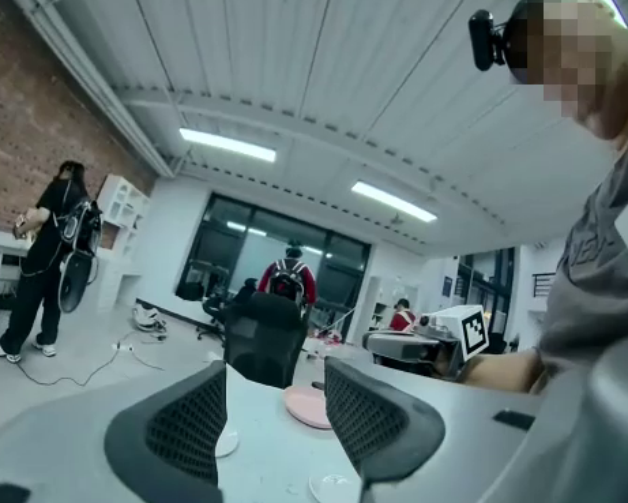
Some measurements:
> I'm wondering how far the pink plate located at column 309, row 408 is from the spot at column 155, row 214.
4.10 metres
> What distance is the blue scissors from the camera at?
I don't see the blue scissors anywhere in the frame.
